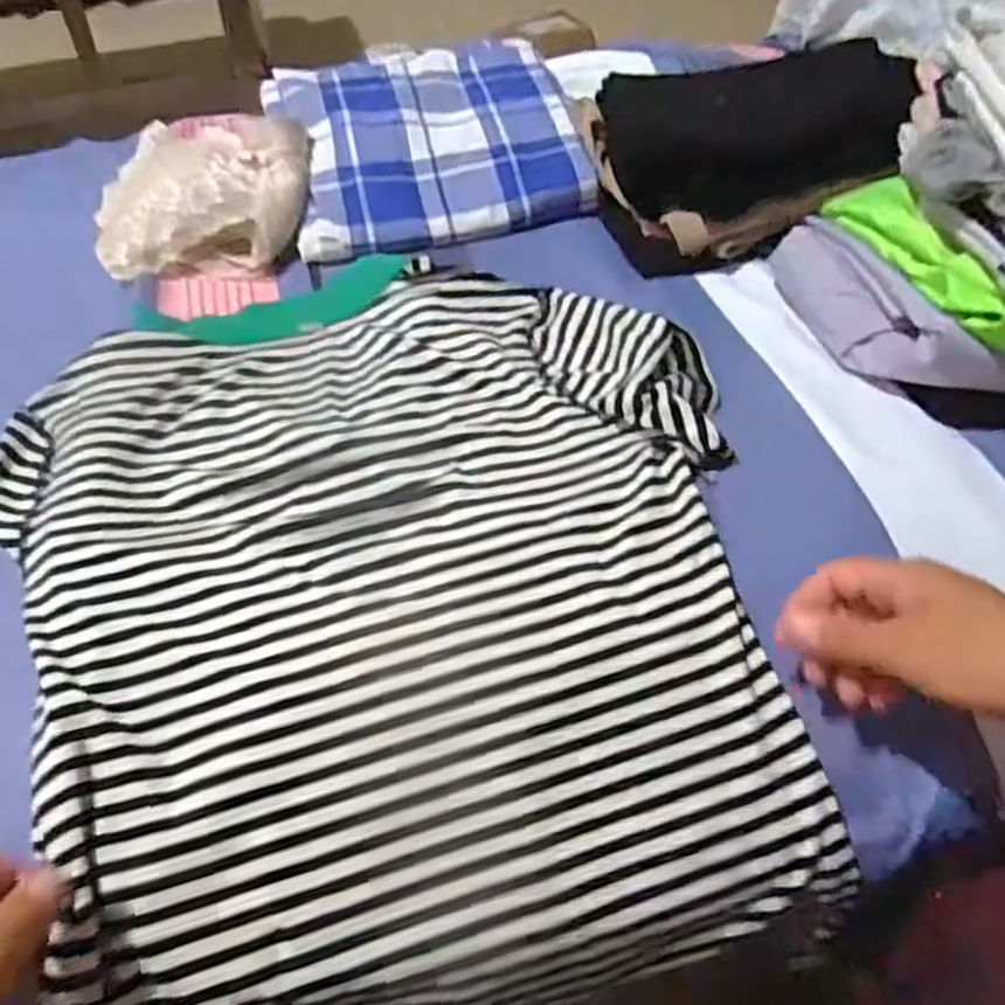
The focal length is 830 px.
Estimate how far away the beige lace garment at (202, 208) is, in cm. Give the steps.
Endpoints: (100, 199), (307, 199)
Physical size ≈ 18.3 cm
Apparent size = 307 − 100 = 207 px
Distance from the camera = focal length × physical size ÷ apparent size = 830 × 18.3 ÷ 207 = 73.4 cm
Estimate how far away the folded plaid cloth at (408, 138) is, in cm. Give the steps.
Endpoints: (302, 222), (596, 176)
Physical size ≈ 27.8 cm
Apparent size = √((596 − 302)² + (222 − 176)²) = 298 px
Distance from the camera = focal length × physical size ÷ apparent size = 830 × 27.8 ÷ 298 = 77.4 cm
